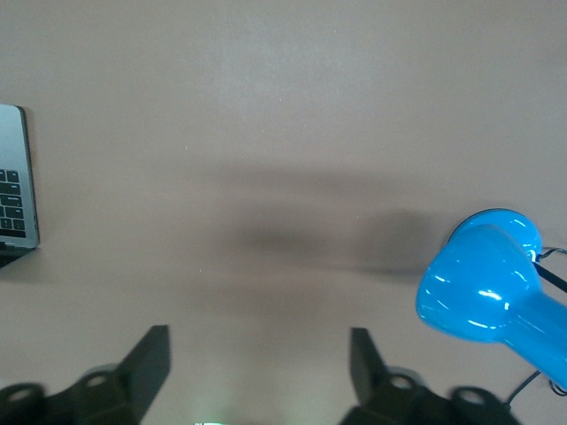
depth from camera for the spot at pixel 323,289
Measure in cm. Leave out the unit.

54.4

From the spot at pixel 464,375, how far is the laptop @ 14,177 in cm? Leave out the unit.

78.4

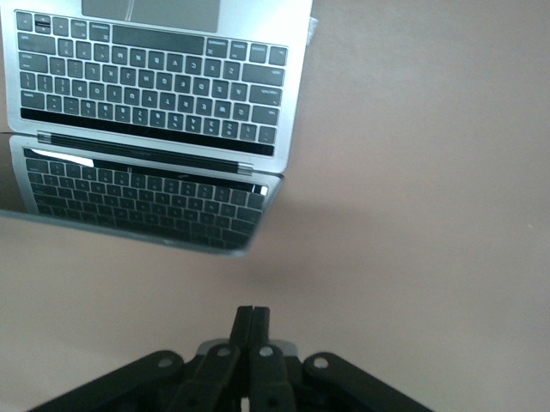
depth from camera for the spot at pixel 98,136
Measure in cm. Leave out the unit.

34.6

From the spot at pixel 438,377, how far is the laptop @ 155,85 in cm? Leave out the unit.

44.7

